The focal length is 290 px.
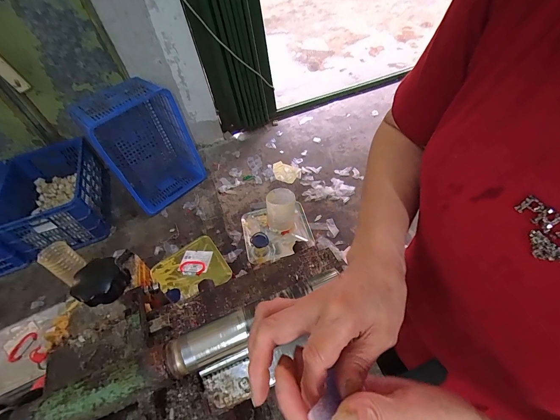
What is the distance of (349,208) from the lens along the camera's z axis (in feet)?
5.247

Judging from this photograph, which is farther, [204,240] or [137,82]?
[137,82]

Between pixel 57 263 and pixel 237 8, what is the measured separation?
2.068m

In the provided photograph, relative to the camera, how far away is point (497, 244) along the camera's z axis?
0.187m

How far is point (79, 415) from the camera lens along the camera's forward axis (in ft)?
0.807

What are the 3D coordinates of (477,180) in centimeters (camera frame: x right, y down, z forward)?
(12.9, -1.9, 19.1)

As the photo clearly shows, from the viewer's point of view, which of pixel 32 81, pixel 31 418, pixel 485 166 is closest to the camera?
pixel 485 166

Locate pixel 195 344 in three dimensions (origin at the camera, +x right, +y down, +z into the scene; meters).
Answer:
(-0.078, 0.125, 0.271)

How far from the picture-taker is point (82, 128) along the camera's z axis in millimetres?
1344

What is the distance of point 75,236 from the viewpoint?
1.537 meters

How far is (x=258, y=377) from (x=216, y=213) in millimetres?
1484

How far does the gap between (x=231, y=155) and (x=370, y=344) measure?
190.3 centimetres

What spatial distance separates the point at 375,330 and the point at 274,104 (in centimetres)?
226.4

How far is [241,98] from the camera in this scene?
2068 mm

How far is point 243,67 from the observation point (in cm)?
191.6

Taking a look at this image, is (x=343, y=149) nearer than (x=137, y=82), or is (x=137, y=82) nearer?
(x=137, y=82)

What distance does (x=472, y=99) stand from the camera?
0.665 ft

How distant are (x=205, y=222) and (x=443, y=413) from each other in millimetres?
1511

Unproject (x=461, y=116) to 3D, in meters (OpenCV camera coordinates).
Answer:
(0.131, -0.068, 0.211)

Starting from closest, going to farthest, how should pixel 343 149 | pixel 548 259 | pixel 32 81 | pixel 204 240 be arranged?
pixel 548 259, pixel 204 240, pixel 32 81, pixel 343 149

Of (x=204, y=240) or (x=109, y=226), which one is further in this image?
(x=109, y=226)

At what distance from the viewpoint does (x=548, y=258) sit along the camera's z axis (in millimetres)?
164

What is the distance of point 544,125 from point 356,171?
166.0 centimetres
